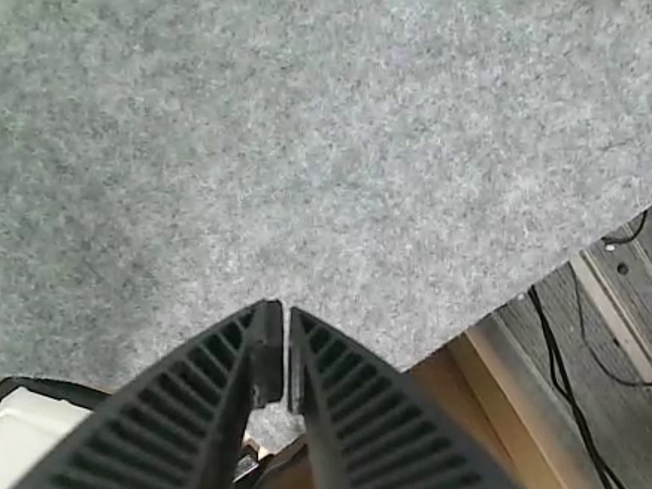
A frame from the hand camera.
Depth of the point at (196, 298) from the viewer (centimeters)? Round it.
25 centimeters.
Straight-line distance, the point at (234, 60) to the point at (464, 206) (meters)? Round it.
0.10 meters.
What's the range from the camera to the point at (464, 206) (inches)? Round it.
10 inches.
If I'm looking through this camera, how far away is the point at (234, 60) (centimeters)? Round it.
22 centimeters.
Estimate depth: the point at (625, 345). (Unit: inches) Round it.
45 inches.
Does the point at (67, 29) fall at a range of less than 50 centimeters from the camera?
Yes.
